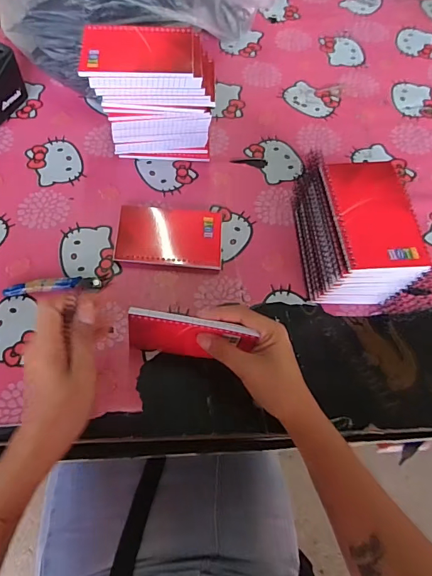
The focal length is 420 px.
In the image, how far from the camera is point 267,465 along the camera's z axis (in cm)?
66.9

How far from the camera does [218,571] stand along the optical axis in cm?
56.3

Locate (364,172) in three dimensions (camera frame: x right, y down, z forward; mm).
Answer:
(161, -132, 475)

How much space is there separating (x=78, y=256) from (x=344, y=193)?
1.071 feet

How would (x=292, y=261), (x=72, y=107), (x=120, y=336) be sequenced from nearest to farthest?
(x=120, y=336), (x=292, y=261), (x=72, y=107)

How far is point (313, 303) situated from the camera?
1.787 feet

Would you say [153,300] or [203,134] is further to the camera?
[203,134]

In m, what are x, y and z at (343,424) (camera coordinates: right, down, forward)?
(0.133, 0.142, 0.499)

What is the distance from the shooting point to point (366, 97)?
70.0 centimetres

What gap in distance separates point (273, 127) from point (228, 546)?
23.45 inches

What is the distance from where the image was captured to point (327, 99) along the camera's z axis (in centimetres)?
68.8

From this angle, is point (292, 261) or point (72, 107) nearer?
point (292, 261)

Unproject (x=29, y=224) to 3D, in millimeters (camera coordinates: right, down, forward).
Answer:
(-252, -87, 529)

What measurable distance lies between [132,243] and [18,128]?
0.276 meters

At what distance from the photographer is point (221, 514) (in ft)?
2.090

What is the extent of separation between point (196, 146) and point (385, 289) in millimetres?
316

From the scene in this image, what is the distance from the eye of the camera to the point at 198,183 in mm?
588

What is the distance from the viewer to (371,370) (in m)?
0.521

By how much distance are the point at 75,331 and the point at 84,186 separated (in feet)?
0.917

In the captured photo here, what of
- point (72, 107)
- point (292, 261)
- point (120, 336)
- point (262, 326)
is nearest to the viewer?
point (262, 326)

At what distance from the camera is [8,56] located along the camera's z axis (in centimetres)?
52.9

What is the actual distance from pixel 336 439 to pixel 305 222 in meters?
0.251
